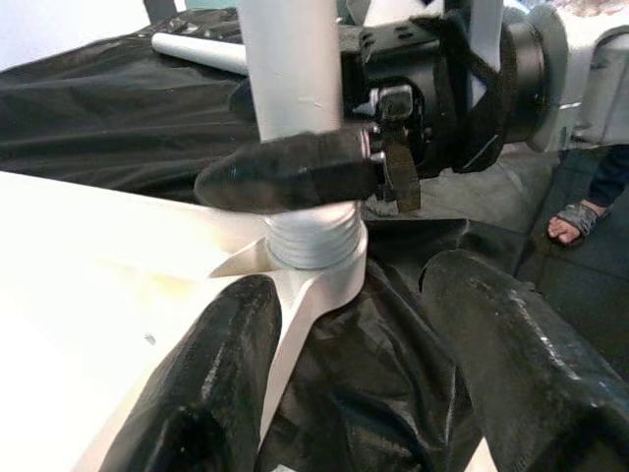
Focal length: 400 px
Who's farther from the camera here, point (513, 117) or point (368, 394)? point (368, 394)
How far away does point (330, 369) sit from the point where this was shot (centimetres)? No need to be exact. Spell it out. eighteen centimetres
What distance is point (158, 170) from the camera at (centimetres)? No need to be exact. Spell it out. thirty centimetres
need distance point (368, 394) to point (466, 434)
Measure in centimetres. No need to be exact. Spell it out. four centimetres
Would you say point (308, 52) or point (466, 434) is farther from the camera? point (466, 434)
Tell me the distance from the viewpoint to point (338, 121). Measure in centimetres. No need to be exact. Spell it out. fourteen centimetres
